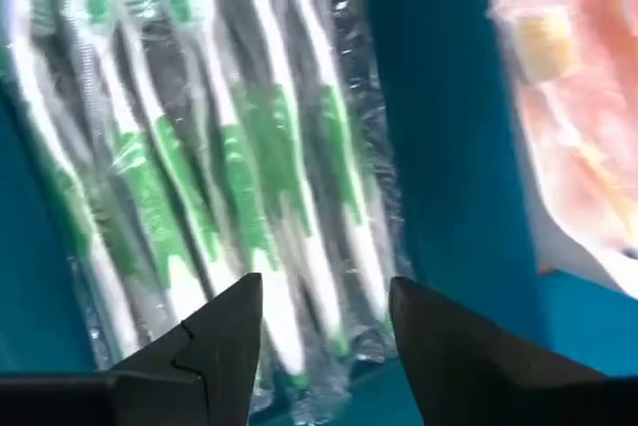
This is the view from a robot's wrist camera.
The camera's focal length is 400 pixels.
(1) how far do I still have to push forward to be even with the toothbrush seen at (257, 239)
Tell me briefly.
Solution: Roughly 4.8 centimeters.
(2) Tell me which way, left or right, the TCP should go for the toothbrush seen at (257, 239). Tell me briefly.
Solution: From what I can see, left.
